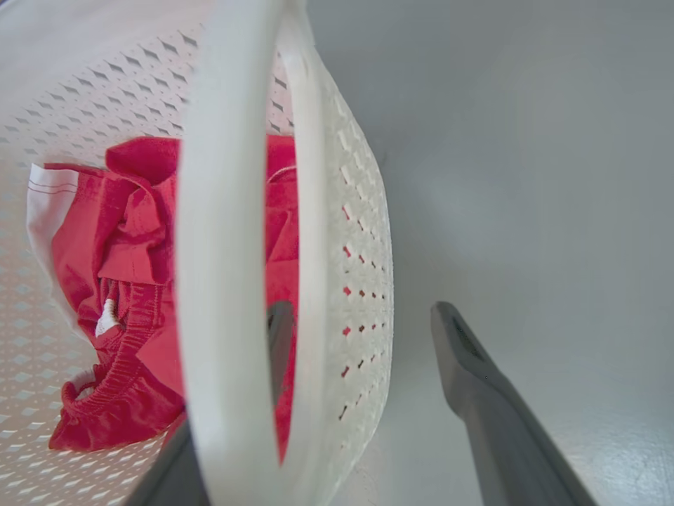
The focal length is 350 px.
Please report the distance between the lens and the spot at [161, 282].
217 millimetres
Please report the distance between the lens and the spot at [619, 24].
159 millimetres
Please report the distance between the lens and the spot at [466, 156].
191 millimetres
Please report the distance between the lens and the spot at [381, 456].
201 millimetres
